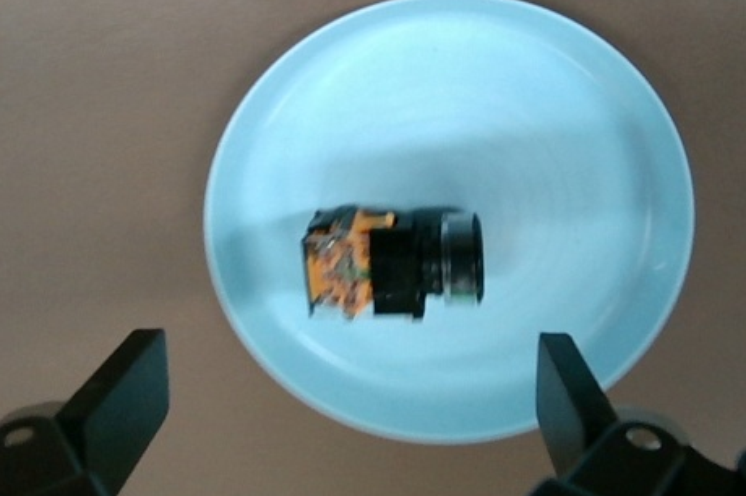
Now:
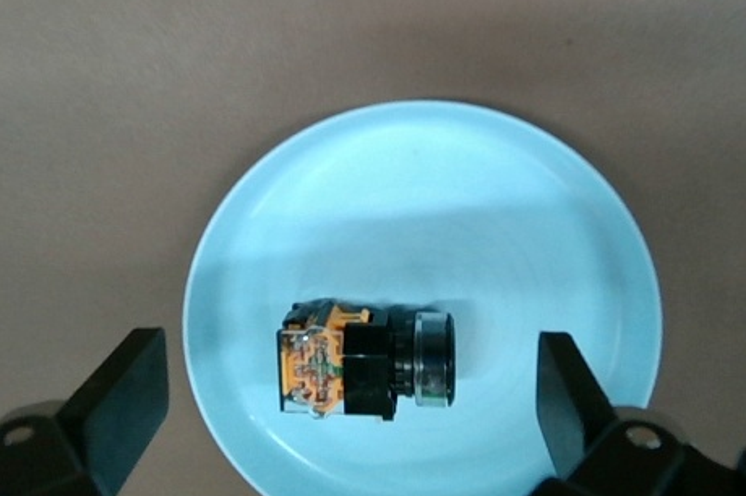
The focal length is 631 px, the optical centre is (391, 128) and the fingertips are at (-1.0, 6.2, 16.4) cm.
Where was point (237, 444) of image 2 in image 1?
[270, 348]
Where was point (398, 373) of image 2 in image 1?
[426, 274]
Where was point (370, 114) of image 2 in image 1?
[386, 10]
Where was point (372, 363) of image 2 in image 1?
[399, 266]
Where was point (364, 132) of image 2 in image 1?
[380, 30]
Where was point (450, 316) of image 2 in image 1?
[476, 216]
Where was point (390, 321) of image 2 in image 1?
[415, 224]
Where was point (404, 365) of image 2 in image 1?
[432, 266]
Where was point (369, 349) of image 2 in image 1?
[396, 252]
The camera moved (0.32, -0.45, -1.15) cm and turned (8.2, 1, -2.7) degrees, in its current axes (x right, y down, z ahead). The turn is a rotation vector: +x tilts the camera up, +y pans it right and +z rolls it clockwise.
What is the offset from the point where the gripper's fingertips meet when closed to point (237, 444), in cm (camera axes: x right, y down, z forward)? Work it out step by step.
Same point in image 1: (270, 348)
Lens distortion: small
Corrected for the turn = (270, 348) rotated by (-8.2, -1, 2.7) degrees = (237, 450)
Parallax in y = 450 - 444 = 6 px, too small to triangulate
Estimated depth ≈ 25.4 cm
Right of the camera ≈ -6.2 cm
Down from the camera ≈ 12.9 cm
Offset = (right, down, depth) - fingertips = (-6.2, 12.9, 25.4) - (-1.0, 6.2, 16.4) = (-5.2, 6.7, 9.0) cm
Between the fingers? no
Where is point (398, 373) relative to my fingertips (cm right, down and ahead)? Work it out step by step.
Same point in image 1: (426, 274)
Lens distortion: small
Corrected for the turn = (426, 274) rotated by (-8.2, -1, 2.7) degrees = (407, 374)
Parallax in x = 407 - 398 = 9 px, too small to triangulate
Estimated depth ≈ 23.3 cm
Right of the camera = (x - centre x) · depth / focal length = (398 - 391) · 23.3 / 631 = 0.3 cm
Down from the camera = (y - centre y) · depth / focal length = (373 - 128) · 23.3 / 631 = 9.0 cm
Offset = (right, down, depth) - fingertips = (0.3, 9.0, 23.3) - (-1.0, 6.2, 16.4) = (1.3, 2.8, 6.9) cm
Between the fingers? no
